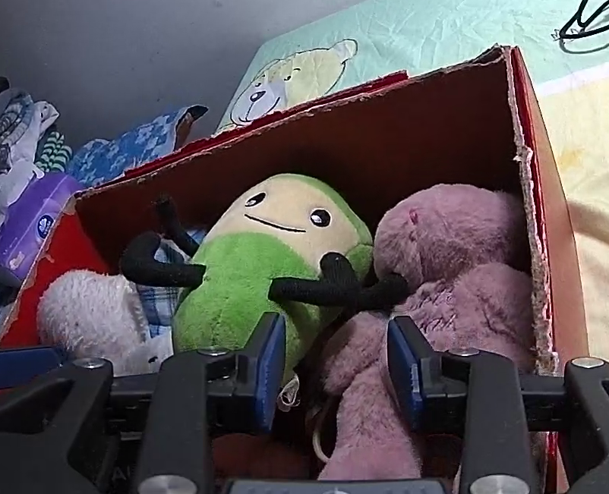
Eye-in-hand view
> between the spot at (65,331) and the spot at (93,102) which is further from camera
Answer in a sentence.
That's the spot at (93,102).
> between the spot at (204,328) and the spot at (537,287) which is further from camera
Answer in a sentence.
That's the spot at (204,328).
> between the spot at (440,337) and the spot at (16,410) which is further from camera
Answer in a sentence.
That's the spot at (440,337).
